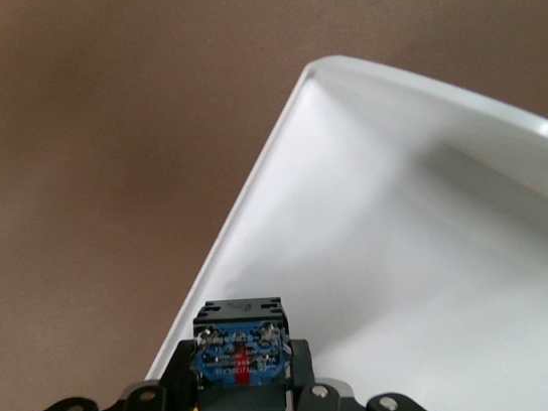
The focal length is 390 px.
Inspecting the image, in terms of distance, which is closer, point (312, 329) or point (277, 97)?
point (312, 329)

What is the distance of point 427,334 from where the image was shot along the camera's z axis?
166 mm

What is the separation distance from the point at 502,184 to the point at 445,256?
0.036 meters

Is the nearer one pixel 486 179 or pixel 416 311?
pixel 486 179

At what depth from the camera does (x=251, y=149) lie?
1.024ft

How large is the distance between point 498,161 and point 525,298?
0.062m

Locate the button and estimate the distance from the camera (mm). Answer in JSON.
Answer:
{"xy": [241, 353], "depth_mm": 141}

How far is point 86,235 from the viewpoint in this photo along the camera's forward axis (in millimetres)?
320

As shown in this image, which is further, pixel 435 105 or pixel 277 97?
pixel 277 97

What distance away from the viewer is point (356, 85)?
151 mm

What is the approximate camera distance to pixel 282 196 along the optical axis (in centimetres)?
16.7

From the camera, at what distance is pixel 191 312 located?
0.205 meters

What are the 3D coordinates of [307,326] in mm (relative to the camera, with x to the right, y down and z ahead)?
(15, 55, 175)

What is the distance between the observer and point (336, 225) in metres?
0.166

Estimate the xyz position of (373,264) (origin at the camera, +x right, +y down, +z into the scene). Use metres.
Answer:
(0.043, 0.026, 0.169)

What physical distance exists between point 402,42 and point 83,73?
0.250 meters

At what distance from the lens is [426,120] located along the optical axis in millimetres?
150

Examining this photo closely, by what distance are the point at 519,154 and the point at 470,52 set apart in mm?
203
